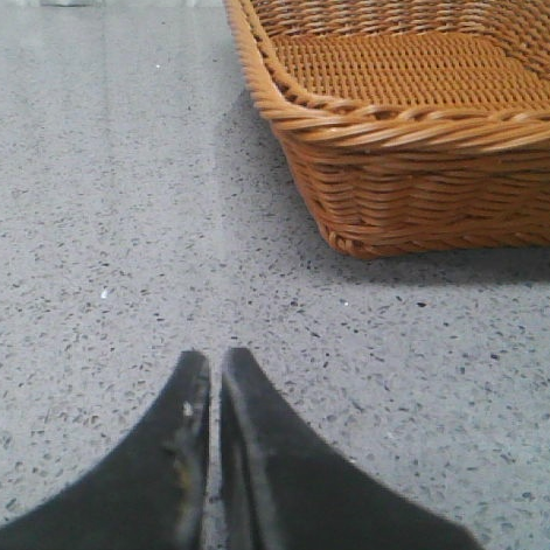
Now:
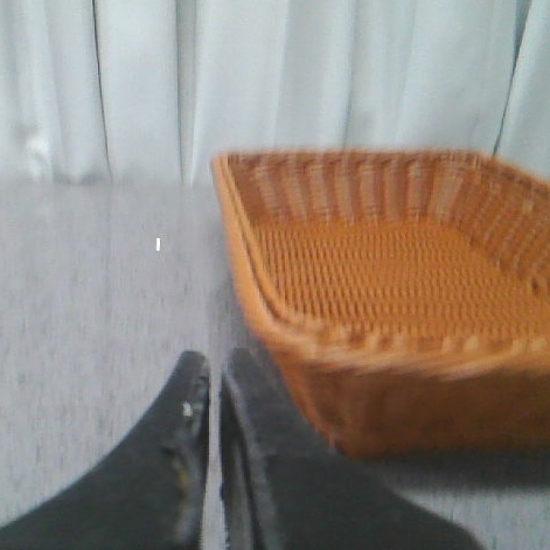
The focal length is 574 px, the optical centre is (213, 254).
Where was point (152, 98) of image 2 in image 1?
out of view
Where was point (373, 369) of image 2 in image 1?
[403, 146]
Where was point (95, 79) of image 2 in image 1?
out of view
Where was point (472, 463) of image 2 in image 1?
[499, 260]
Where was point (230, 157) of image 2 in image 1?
out of view
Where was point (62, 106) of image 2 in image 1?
out of view
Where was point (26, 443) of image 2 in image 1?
[25, 251]
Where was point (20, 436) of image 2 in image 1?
[18, 245]
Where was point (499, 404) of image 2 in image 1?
[540, 189]
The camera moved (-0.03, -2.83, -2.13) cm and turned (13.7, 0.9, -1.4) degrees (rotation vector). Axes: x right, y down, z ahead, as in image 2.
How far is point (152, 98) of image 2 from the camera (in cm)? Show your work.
Match in image 1: out of view, so can't triangulate
Estimated depth ≈ 61.0 cm
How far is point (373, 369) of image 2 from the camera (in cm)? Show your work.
Match in image 1: (403, 146)
Lens distortion: small
Corrected for the turn = (403, 146) rotated by (-13.7, -0.9, 1.4) degrees = (391, 289)
Disparity in y = 289 − 369 = -80 px
Pixels from centre = 289 − 254 = 35 px
Depth = (focal length × move down − pixels from centre × move ahead) / disparity = (574 × (-2.83) − 35 × (-2.13)) / (-80) = (-1624.42 − (-74.55)) / (-80) = -1549.87 / (-80) = 19.4 cm
